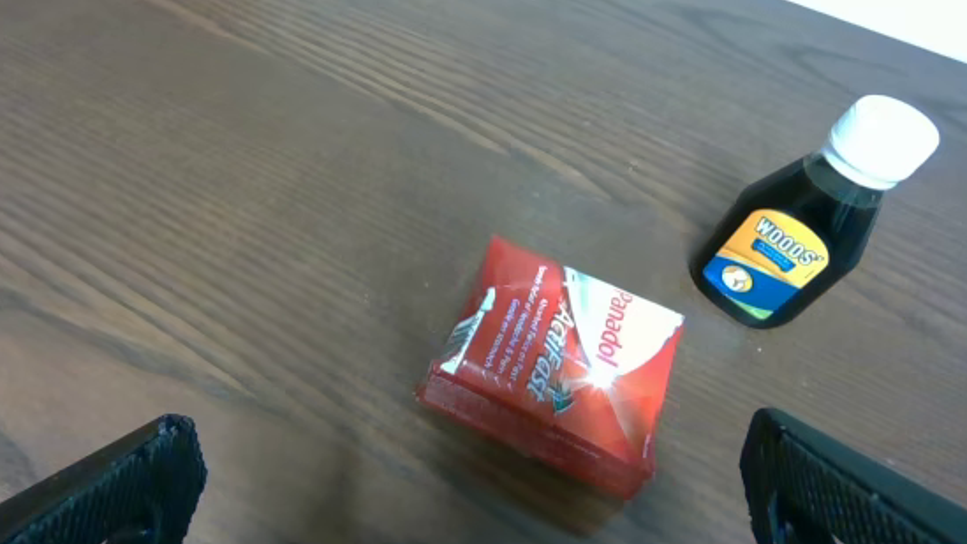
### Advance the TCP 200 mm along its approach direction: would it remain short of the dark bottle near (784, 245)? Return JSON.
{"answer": false}

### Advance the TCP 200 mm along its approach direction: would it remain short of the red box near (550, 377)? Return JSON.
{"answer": false}

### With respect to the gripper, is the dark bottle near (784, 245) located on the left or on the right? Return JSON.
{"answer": "right"}

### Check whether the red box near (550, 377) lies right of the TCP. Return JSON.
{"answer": true}

